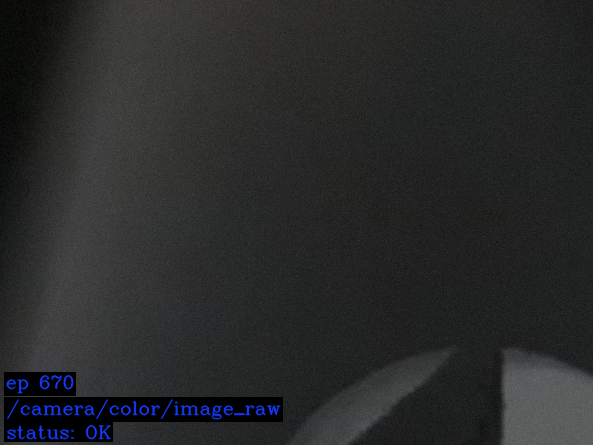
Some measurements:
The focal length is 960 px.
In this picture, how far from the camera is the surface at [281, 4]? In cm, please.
28.3 cm
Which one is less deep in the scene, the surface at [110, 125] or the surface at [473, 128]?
The surface at [473, 128]
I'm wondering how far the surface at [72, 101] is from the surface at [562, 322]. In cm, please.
16.8 cm
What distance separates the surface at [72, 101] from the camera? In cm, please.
30.1 cm
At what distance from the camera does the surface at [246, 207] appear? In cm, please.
25.3 cm
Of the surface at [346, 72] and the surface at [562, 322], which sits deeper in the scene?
The surface at [346, 72]
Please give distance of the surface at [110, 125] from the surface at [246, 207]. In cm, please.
5.8 cm
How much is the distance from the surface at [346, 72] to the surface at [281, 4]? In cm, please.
3.7 cm
